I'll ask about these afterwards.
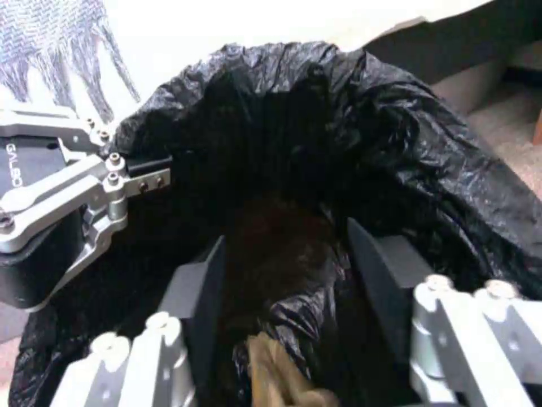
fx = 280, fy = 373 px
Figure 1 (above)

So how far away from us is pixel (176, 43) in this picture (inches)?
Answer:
Roughly 16.7 inches.
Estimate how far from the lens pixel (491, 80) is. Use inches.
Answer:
31.7 inches.
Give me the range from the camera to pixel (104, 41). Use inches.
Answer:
15.3 inches from the camera.
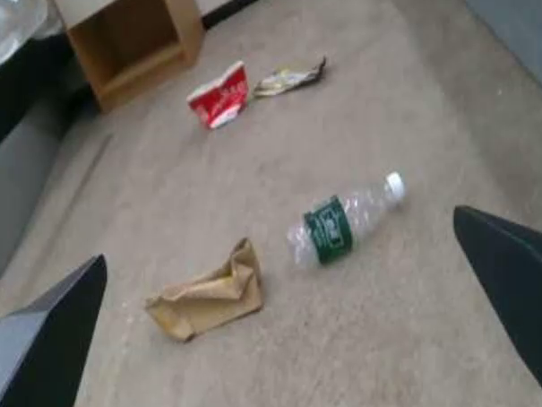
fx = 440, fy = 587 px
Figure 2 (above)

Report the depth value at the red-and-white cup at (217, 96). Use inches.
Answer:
Estimated at 43.0 inches.
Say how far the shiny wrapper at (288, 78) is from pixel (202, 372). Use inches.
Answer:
25.6 inches or so.
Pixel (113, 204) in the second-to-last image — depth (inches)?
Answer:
It's about 5.8 inches away.
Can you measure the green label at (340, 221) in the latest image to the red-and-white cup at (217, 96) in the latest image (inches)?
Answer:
They're about 22.7 inches apart.
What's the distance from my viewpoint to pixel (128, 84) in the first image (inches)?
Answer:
It's roughly 16.1 inches from the lens.
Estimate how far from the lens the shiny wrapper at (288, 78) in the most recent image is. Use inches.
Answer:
About 42.9 inches from the camera.
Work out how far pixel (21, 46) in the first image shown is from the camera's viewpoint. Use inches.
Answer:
Maybe 14.3 inches.
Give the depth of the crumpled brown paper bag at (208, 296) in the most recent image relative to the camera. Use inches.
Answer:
Roughly 24.9 inches.
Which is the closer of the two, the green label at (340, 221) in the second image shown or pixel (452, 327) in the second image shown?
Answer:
pixel (452, 327) in the second image shown
